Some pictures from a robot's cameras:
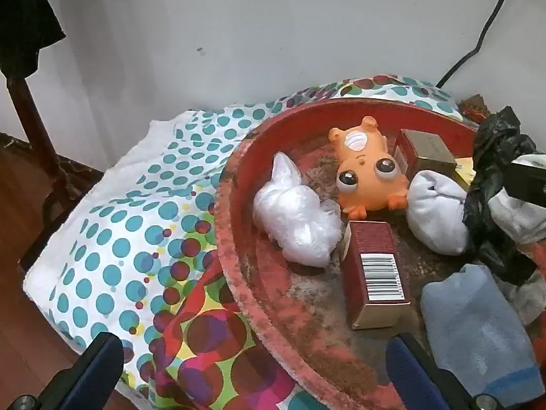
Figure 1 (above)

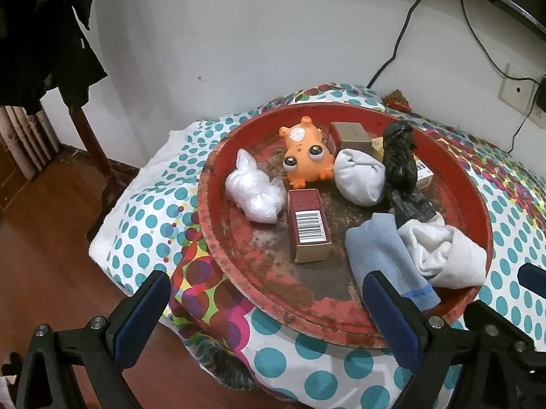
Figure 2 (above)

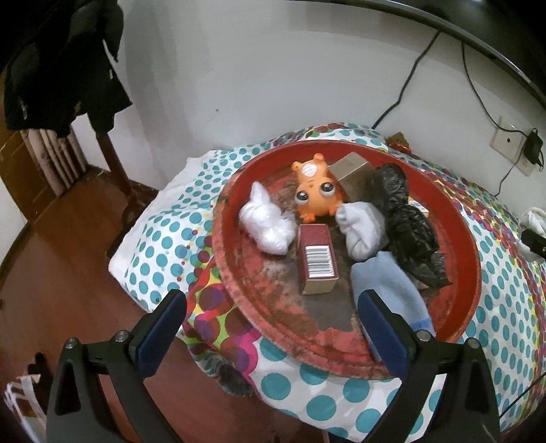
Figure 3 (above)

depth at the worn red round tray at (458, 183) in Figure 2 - 23.3 cm.
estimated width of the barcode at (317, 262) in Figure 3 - 2.2 cm.
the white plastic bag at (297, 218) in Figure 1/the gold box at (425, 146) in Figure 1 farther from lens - The gold box.
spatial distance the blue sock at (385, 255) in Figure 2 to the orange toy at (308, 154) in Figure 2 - 12.8 cm.
